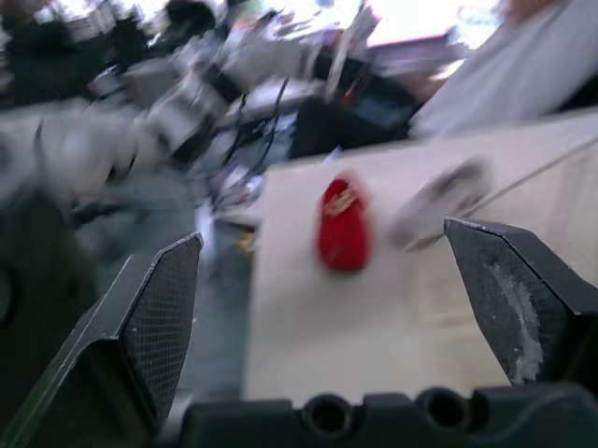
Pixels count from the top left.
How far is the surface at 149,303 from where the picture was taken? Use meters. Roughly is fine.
Its depth is about 0.07 meters.
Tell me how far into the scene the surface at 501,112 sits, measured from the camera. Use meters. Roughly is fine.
It's 0.88 meters away.
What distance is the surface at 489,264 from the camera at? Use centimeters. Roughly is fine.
It's roughly 8 centimeters from the lens.
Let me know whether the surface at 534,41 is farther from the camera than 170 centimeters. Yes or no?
No
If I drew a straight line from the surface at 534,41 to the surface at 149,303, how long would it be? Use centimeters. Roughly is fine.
Close to 104 centimeters.
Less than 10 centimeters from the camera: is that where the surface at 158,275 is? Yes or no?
Yes
